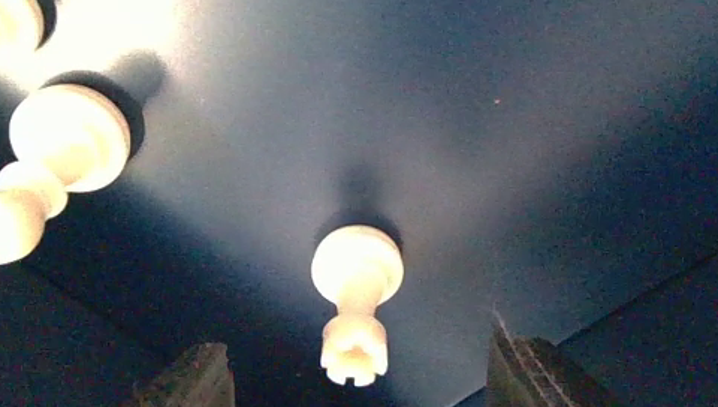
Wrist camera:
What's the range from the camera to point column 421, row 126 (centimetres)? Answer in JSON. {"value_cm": 11.5}
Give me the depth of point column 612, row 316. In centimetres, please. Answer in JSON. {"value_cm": 13.8}
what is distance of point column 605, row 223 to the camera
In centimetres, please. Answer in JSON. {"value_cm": 12.6}
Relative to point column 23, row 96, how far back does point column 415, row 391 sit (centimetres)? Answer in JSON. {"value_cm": 4.3}
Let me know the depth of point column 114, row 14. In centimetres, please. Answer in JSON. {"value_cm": 10.3}
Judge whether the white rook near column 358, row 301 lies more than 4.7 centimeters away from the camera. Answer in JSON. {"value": true}
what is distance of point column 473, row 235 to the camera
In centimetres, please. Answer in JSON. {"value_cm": 12.8}
